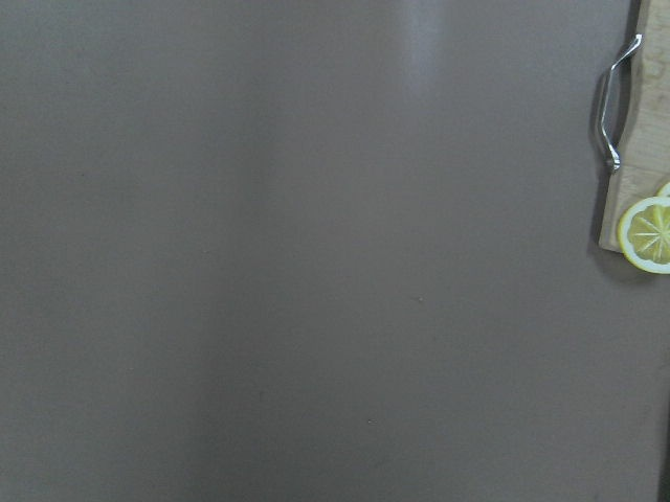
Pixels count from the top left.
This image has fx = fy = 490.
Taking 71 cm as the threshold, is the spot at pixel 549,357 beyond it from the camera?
No.

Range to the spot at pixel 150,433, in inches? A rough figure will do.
15

